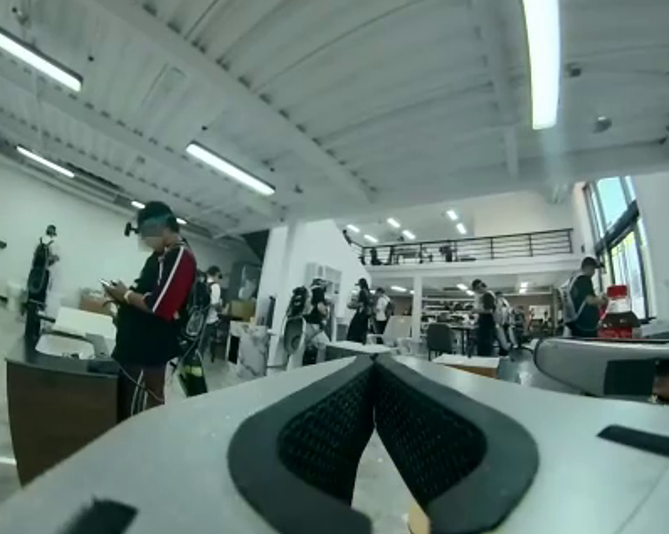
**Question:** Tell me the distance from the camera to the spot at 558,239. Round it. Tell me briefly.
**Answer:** The camera is 4.7 m from the spot at 558,239.

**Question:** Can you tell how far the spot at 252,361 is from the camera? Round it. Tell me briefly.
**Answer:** Close to 3.7 m.

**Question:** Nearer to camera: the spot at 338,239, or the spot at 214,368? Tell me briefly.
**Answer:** The spot at 214,368 is nearer.

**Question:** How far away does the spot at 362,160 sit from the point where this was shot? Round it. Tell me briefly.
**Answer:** About 2.7 m.

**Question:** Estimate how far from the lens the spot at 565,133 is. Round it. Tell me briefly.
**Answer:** Its depth is about 1.6 m.

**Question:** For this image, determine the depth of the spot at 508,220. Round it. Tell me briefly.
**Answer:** Its depth is about 5.1 m.

